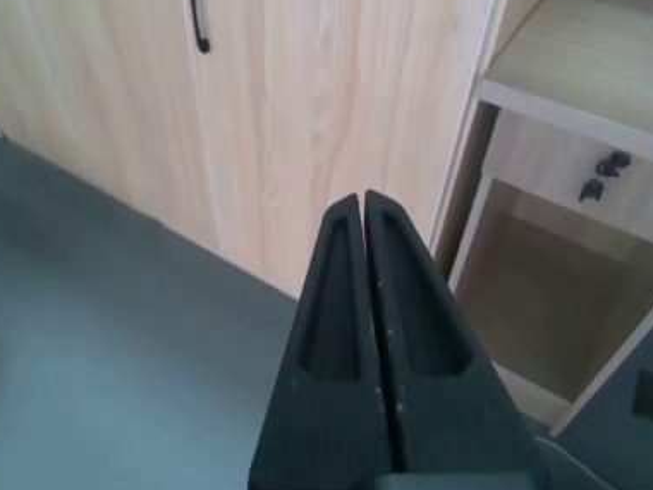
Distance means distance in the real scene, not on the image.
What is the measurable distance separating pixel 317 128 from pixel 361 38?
0.514 ft

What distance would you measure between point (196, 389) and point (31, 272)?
450 millimetres

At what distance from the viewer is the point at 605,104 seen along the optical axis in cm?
61.7

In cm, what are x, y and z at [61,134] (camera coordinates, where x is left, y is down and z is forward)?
(55.6, -22.9, 117.9)

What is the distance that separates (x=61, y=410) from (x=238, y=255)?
1.361ft

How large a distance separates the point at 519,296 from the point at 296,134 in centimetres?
56.2

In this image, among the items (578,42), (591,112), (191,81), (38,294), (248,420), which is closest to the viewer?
(591,112)

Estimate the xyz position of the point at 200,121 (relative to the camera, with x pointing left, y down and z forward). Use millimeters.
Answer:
(203, -197, 915)

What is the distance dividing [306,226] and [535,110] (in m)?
0.423

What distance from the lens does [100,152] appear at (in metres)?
1.138

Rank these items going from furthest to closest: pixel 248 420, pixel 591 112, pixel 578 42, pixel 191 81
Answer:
pixel 248 420 > pixel 191 81 > pixel 578 42 > pixel 591 112

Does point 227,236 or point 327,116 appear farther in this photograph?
point 227,236

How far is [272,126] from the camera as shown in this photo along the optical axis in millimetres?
839

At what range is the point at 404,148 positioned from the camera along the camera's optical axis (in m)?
0.746

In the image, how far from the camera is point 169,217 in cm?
115.5

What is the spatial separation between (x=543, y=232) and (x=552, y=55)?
596 mm

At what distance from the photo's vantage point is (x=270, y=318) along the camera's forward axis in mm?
1138

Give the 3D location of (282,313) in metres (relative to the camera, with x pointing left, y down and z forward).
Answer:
(0.088, 0.139, 1.141)

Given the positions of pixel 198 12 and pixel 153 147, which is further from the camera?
pixel 153 147

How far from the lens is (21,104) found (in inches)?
46.71

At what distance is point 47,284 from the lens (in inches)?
45.41

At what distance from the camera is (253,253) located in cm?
107.6

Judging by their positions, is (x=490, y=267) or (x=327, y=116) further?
(x=490, y=267)
